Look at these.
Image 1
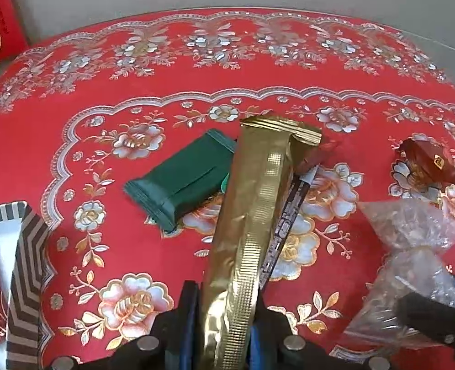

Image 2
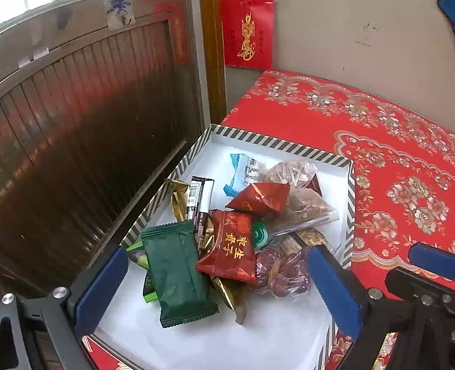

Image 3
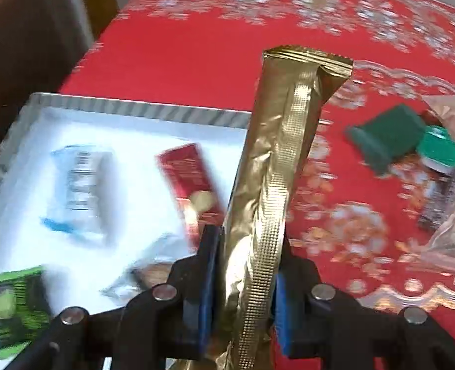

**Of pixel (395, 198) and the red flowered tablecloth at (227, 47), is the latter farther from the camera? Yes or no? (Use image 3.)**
yes

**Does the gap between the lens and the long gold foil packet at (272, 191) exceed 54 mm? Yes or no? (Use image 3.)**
yes

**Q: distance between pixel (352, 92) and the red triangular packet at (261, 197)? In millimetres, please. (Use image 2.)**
around 565 mm

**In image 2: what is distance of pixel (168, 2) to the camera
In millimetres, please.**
around 393 mm

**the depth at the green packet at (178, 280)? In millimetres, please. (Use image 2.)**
around 174 mm

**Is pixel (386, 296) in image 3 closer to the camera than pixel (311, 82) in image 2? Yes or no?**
yes

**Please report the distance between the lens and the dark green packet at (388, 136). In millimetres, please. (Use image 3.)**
around 248 mm

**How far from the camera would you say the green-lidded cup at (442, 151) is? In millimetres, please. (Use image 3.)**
around 233 mm

